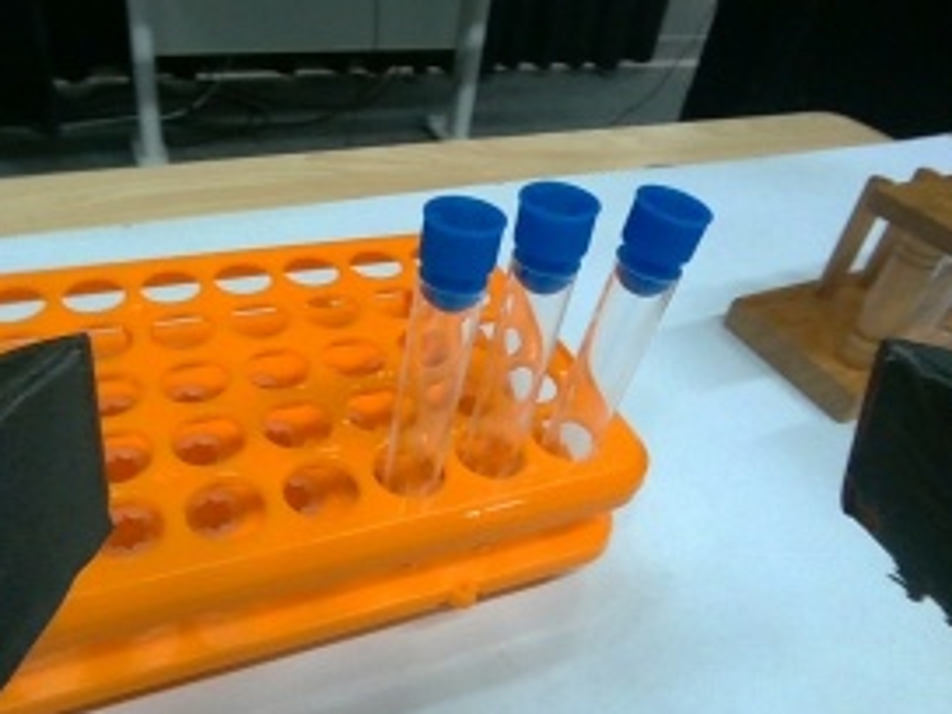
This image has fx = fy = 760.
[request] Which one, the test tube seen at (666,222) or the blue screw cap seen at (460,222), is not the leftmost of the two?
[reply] the test tube
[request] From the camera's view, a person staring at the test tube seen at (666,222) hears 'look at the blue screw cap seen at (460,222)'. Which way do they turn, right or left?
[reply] left
